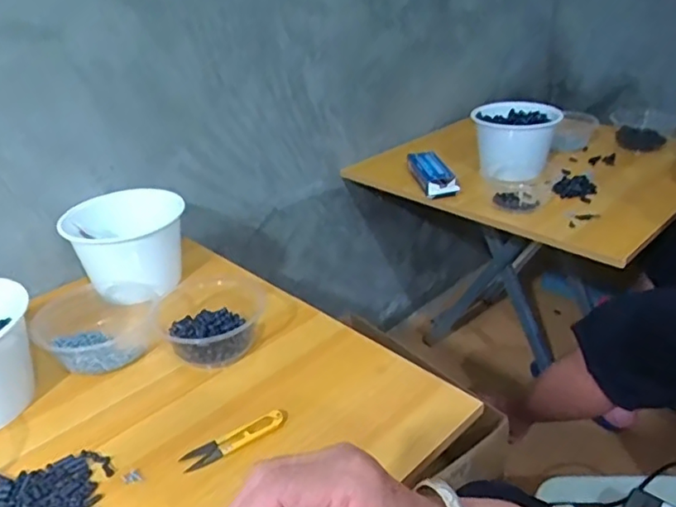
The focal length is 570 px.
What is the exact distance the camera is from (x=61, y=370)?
644 mm

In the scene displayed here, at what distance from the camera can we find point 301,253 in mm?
1102

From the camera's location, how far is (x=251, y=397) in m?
0.601

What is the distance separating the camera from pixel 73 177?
30.47 inches

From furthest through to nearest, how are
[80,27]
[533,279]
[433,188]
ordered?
1. [533,279]
2. [433,188]
3. [80,27]

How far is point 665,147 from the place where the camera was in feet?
3.022

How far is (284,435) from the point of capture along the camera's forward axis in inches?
21.90

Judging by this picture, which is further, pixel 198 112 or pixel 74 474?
pixel 198 112

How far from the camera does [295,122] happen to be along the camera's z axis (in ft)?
3.227

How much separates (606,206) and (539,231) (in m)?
0.116

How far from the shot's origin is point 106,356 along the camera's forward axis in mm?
642

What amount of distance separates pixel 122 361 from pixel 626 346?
639 mm

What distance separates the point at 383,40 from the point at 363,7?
0.243ft

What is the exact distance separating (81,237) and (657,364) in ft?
2.441

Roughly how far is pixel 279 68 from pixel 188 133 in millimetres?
189

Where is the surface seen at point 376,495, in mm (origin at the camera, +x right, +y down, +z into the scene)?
(16, 105, 247)

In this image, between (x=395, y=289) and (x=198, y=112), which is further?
(x=395, y=289)

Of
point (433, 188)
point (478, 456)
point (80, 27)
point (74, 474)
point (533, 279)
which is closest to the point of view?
point (74, 474)

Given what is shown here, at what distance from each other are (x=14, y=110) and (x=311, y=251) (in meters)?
0.562

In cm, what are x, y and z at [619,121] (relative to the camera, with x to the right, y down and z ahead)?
(46.0, -21.5, 93.8)

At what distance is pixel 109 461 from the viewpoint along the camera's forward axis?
540 millimetres

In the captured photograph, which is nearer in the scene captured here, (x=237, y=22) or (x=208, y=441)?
(x=208, y=441)

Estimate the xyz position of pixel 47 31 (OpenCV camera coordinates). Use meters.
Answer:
(-0.353, -0.270, 0.695)
